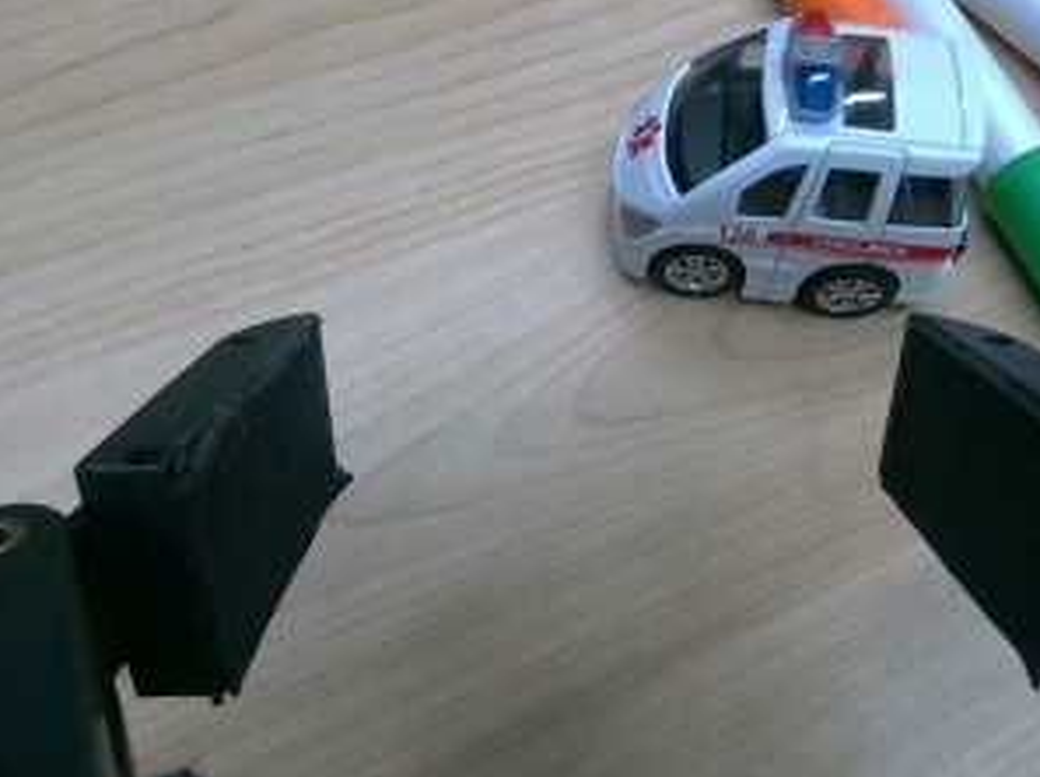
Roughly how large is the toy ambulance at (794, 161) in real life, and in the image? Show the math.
Real size ≈ 6.0 cm
Opposite edges: (621, 137), (968, 187)
Size in pixels = √((968 − 621)² + (187 − 137)²) = 351 px
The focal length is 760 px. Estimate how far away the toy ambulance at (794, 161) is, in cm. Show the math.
Distance from the camera = focal length × real size / size in pixels = 760 × 6.0 / 351 = 13.0 cm
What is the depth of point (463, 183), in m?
0.16
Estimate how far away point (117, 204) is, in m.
0.16
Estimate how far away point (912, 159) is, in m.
0.12
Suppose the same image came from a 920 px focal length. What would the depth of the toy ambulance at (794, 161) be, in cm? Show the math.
Distance from the camera = focal length × real size / size in pixels = 920 × 6.0 / 351 = 15.7 cm
